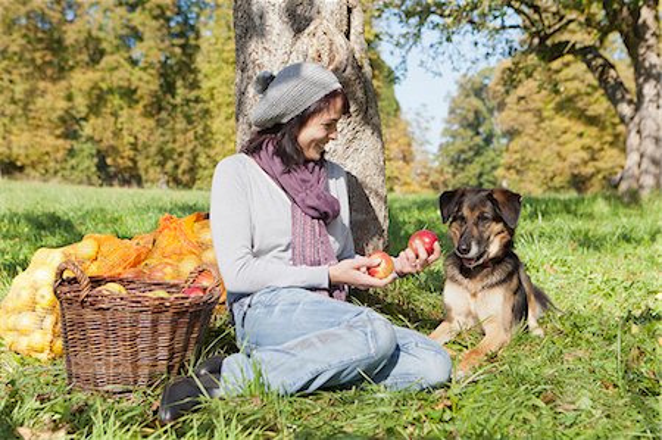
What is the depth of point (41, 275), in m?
3.889
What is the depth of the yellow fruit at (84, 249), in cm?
430.7
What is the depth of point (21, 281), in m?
3.921
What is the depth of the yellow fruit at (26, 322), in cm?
377.5
